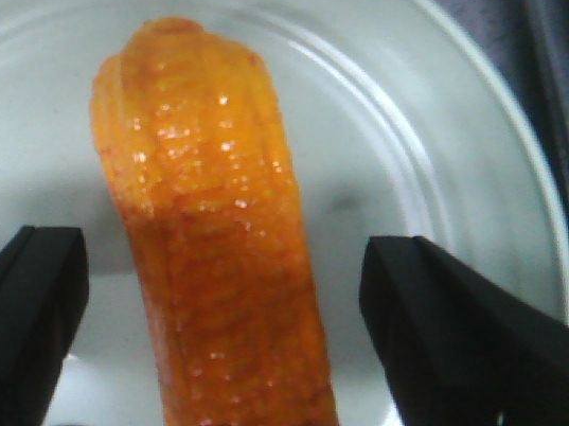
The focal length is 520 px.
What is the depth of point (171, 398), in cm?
10.6
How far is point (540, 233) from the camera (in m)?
0.131
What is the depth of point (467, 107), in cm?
13.6
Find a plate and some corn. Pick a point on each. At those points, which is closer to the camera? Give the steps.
Plate: at (412, 140), depth: about 14.4 cm
Corn: at (191, 140), depth: about 10.3 cm
Compare the depths: 10.3 < 14.4
Closer to the camera: corn
